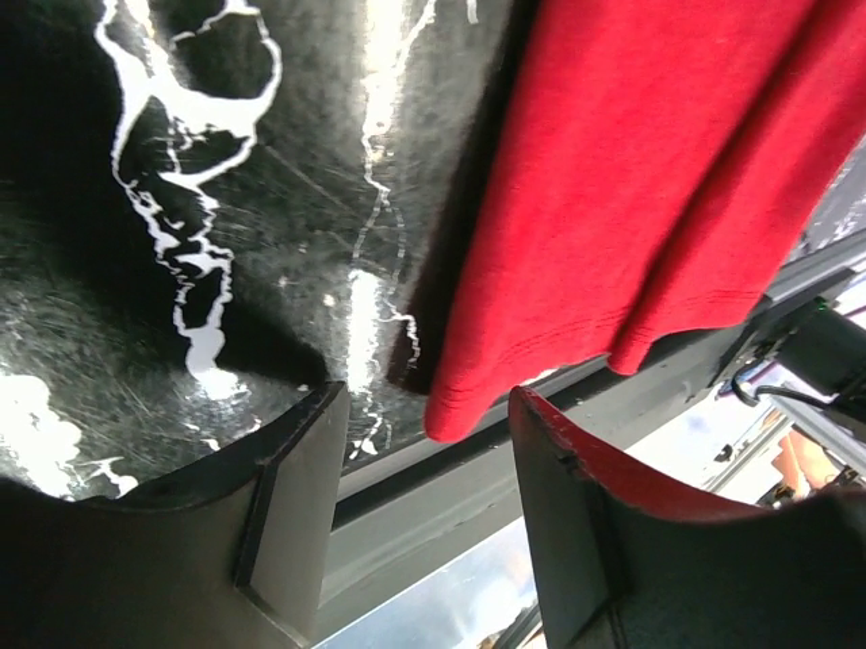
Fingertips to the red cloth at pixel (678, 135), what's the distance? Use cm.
Approximately 11.4 centimeters.
